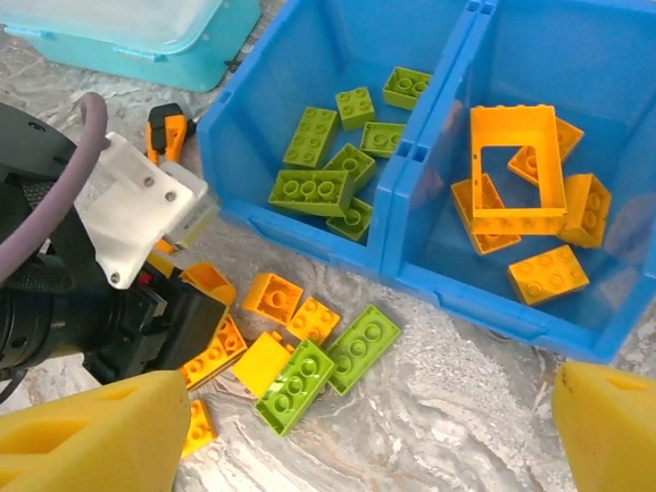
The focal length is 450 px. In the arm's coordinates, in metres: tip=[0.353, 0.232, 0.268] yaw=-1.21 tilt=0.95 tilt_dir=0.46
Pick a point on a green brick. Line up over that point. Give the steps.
Green brick: at (307, 372)
Spot straight below the gripper: (422, 438)
Error right in the picture ≈ -0.080 m
Error up in the picture ≈ 0.045 m
Picture right, in the arm's axes = (cos(yaw), sin(yaw)) = (cos(-1.21), sin(-1.21)) = (0.353, -0.936)
Picture up, in the arm's axes = (-sin(yaw), cos(yaw)) = (0.936, 0.353)
Move = error right · picture right + error up · picture up = -0.080 · (0.353, -0.936) + 0.045 · (0.936, 0.353) = (0.014, 0.091) m
New position = tip + move = (0.353, 0.232) + (0.014, 0.091) = (0.367, 0.323) m
Distance to move = √(0.014² + 0.091²) = 0.092 m
Lined up to begin with (within 0.02 m)? 0.092 ≥ 0.02, so no
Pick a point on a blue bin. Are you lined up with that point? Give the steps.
Blue bin: at (620, 63)
Spot straight below the gripper: (422, 438)
Error right in the picture ≈ 0.177 m
Error up in the picture ≈ 0.255 m
Picture right, in the arm's axes = (cos(yaw), sin(yaw)) = (cos(-1.21), sin(-1.21)) = (0.353, -0.936)
Picture up, in the arm's axes = (-sin(yaw), cos(yaw)) = (0.936, 0.353)
Move = error right · picture right + error up · picture up = 0.177 · (0.353, -0.936) + 0.255 · (0.936, 0.353) = (0.301, -0.076) m
New position = tip + move = (0.353, 0.232) + (0.301, -0.076) = (0.654, 0.156) m
Distance to move = √(0.301² + (-0.076)²) = 0.310 m
Lined up (within 0.02 m)? 0.310 ≥ 0.02, so no
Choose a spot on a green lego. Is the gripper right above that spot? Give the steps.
Green lego: at (355, 105)
Spot straight below the gripper: (422, 438)
Error right in the picture ≈ -0.039 m
Error up in the picture ≈ 0.282 m
Picture right, in the arm's axes = (cos(yaw), sin(yaw)) = (cos(-1.21), sin(-1.21)) = (0.353, -0.936)
Picture up, in the arm's axes = (-sin(yaw), cos(yaw)) = (0.936, 0.353)
Move = error right · picture right + error up · picture up = -0.039 · (0.353, -0.936) + 0.282 · (0.936, 0.353) = (0.250, 0.136) m
New position = tip + move = (0.353, 0.232) + (0.250, 0.136) = (0.603, 0.368) m
Distance to move = √(0.250² + 0.136²) = 0.285 m
Lined up (within 0.02 m)? 0.285 ≥ 0.02, so no
